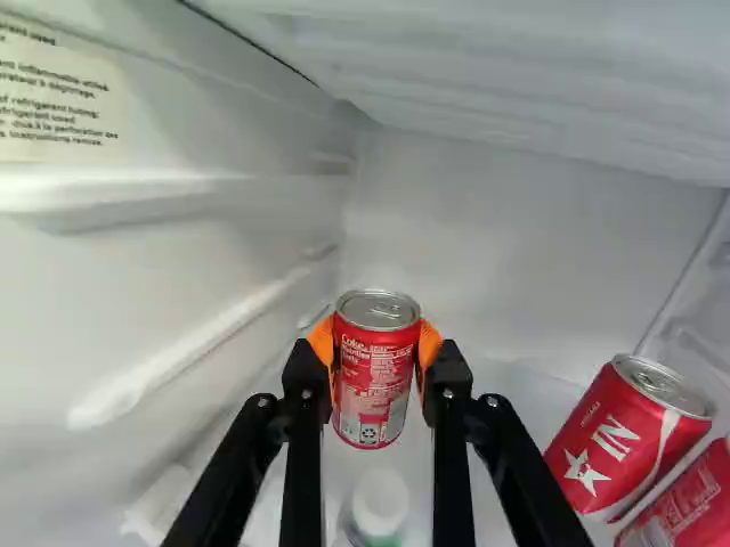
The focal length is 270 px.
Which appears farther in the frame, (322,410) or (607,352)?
(607,352)

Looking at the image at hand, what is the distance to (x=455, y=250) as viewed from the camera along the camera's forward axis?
33.5 cm

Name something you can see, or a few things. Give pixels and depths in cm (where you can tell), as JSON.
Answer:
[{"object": "leaning can", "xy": [616, 445], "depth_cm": 15.5}, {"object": "red can", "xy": [373, 393]}, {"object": "white cap", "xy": [380, 501]}]

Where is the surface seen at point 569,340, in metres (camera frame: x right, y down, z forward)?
(0.239, 0.068, 0.334)

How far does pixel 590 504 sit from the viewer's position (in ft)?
0.550

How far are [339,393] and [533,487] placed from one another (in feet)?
0.391

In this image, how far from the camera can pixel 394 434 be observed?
0.620ft

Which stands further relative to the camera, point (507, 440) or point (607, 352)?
point (607, 352)

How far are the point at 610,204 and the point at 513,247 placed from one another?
0.325 feet

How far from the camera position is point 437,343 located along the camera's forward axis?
0.165m

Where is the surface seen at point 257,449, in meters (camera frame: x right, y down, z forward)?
(-0.048, 0.067, 0.110)

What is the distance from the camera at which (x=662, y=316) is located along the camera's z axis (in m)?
0.295

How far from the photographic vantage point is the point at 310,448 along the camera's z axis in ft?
0.339

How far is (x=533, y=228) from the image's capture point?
0.305 metres

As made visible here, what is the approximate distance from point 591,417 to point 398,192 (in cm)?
27.1

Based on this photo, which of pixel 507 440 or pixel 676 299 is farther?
pixel 676 299

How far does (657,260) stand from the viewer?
0.285 meters

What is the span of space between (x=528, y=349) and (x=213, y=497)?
36.3 centimetres
